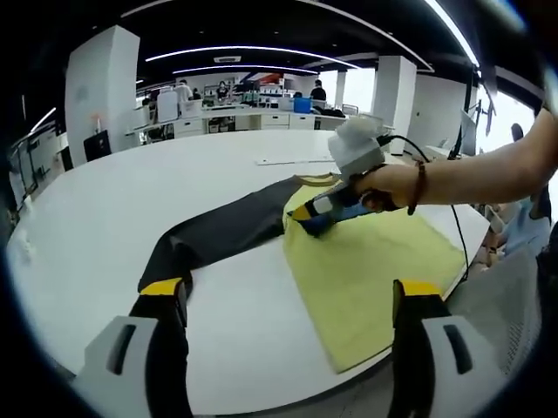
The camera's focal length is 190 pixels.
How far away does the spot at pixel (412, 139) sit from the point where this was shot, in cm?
417.7 centimeters
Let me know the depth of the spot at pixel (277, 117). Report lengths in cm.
229.2 centimeters
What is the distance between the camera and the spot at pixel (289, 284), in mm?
232 millimeters
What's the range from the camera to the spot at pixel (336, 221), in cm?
34.1 centimeters
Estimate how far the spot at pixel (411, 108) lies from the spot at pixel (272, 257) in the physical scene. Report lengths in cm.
530.9 centimeters
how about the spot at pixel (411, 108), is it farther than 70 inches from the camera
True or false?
true
